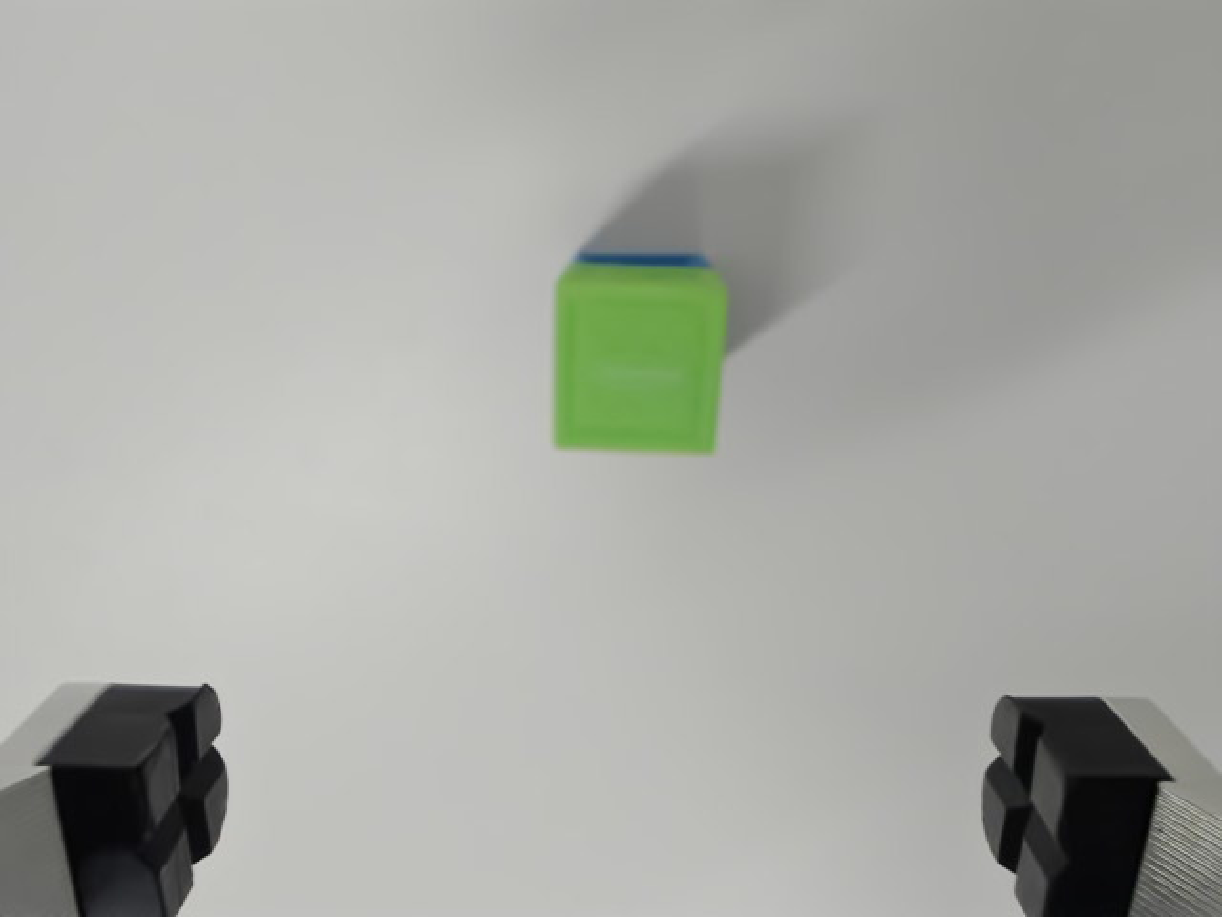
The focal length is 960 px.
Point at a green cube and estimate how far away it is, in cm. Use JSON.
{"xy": [638, 319], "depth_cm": 30.3}
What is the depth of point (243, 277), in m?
0.403
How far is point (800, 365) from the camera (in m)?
0.410
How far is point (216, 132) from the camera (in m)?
0.387
